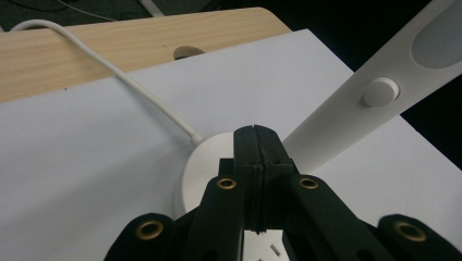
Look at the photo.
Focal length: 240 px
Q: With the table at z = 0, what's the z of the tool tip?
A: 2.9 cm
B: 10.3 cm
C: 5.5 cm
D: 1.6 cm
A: B
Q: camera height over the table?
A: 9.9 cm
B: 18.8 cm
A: B
